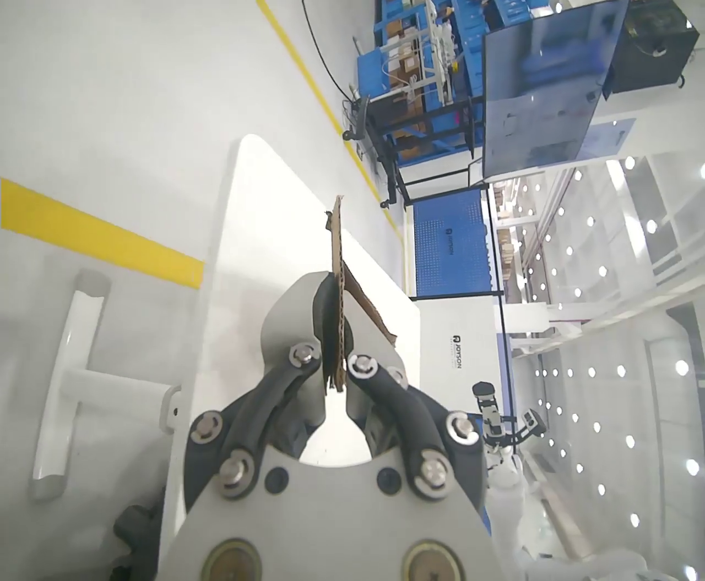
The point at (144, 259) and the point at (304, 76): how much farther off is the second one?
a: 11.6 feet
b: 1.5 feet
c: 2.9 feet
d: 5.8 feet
c
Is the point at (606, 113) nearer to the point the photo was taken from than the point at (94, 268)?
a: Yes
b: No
b
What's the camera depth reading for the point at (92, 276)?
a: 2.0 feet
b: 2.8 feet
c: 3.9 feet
a
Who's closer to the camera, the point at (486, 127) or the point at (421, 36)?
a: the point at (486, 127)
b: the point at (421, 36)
a
